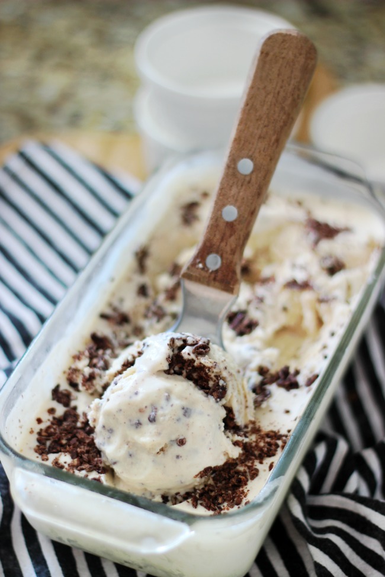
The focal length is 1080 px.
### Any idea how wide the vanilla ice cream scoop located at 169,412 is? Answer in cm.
6 cm.

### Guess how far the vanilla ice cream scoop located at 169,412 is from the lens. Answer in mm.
384 mm.

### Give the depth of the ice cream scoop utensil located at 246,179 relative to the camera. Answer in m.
0.42 m.

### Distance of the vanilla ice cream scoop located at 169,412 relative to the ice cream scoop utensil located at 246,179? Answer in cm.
10 cm.

